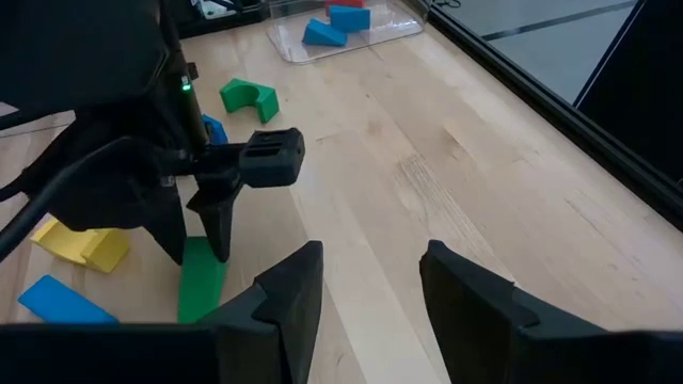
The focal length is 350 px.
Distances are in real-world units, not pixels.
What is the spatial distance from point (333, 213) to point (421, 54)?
296 mm

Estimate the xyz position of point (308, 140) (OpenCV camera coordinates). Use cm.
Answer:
(-3.9, -5.9, 38.4)

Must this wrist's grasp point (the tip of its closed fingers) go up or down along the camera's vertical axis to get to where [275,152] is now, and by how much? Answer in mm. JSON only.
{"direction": "up", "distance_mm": 44}

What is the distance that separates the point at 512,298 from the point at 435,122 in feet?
1.147

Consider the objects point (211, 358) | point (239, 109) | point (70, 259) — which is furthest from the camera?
point (239, 109)

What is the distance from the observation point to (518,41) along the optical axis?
2.120 meters

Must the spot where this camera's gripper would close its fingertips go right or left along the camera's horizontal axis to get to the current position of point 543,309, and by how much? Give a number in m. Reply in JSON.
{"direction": "right", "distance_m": 0.027}

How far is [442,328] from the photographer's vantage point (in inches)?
3.47

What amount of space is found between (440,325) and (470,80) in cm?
42.0

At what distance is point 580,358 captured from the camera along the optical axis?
0.150 ft

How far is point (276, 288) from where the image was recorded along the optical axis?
71mm

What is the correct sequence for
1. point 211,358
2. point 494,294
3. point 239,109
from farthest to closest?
point 239,109 → point 494,294 → point 211,358

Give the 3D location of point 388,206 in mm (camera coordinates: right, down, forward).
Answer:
(42, 12, 324)

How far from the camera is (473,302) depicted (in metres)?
0.073

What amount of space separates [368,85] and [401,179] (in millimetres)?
164

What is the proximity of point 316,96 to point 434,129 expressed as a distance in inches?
6.01

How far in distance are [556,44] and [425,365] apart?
243.5cm

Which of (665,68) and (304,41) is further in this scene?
(665,68)

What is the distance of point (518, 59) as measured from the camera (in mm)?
1990

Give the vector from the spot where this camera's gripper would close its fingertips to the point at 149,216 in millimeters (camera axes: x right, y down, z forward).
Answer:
(-109, -7, 66)

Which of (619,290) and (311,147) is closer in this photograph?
(619,290)

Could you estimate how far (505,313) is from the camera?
0.063 metres

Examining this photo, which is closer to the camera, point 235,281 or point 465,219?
point 235,281

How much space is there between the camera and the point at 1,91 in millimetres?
114

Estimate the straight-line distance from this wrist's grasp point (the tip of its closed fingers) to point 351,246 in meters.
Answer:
0.191

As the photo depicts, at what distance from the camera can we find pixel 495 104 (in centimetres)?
41.2

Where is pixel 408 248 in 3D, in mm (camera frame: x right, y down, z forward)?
(55, 47, 295)
